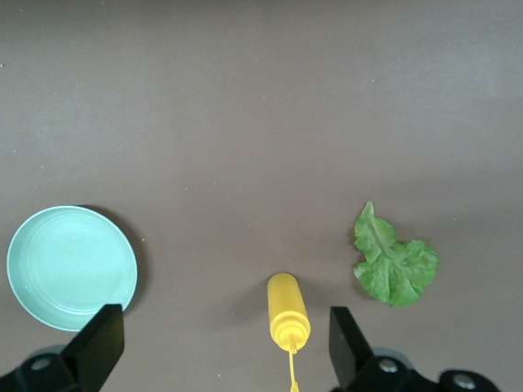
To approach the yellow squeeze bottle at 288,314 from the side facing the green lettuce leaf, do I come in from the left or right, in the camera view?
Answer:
right
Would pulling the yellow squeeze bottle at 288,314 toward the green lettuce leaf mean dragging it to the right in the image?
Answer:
yes
